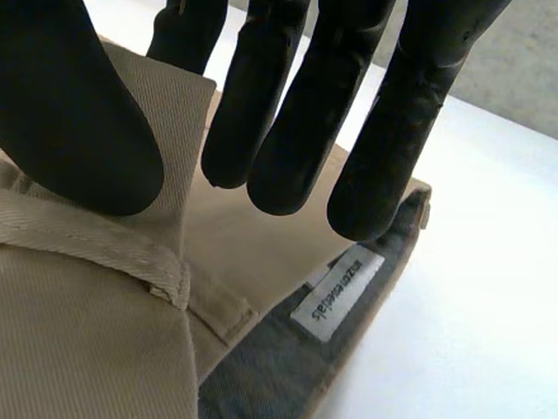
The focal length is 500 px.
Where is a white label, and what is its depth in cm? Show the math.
Position in the image: (336, 293)
Endpoints: (323, 278), (355, 301)
Apparent size = √((355 − 323)² + (301 − 278)²) = 39 px
Physical size ≈ 1.7 cm
Depth = focal length × physical size ÷ apparent size = 500 × 1.7 ÷ 39 = 21.8 cm
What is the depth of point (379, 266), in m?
0.241
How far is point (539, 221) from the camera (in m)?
0.345
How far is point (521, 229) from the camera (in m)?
0.327
